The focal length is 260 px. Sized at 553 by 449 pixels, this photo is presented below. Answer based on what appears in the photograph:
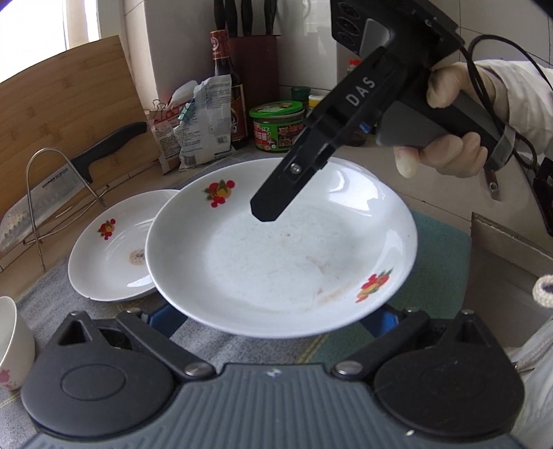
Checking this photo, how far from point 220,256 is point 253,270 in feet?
0.09

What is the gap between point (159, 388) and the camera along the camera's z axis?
0.05m

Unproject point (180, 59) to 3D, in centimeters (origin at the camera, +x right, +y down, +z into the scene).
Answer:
(-18.7, -34.9, 40.9)

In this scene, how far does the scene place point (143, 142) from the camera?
34.8 cm

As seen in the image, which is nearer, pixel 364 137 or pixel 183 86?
pixel 183 86

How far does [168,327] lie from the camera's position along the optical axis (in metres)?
0.10

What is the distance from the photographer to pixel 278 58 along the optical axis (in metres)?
0.48

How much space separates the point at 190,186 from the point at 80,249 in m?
0.18

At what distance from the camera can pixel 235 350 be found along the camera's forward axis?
0.603ft

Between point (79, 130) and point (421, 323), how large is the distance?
43.2 cm

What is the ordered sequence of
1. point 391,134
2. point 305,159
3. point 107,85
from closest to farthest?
point 305,159, point 391,134, point 107,85

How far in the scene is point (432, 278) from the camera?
0.721 feet

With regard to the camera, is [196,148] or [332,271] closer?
[332,271]

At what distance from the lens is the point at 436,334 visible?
3.11 inches

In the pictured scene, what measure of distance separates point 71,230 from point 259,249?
1.156ft

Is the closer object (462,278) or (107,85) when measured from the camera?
(462,278)

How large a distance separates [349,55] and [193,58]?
0.32 m

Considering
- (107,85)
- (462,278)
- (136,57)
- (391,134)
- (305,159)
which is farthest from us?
(136,57)

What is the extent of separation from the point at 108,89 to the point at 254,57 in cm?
28.3

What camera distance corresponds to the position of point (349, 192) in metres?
0.20

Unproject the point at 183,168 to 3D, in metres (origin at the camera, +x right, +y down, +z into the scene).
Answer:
(-0.164, -0.117, 0.439)

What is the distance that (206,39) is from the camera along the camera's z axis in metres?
0.42

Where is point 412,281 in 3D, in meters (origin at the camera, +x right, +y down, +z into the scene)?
(0.135, 0.048, 0.221)
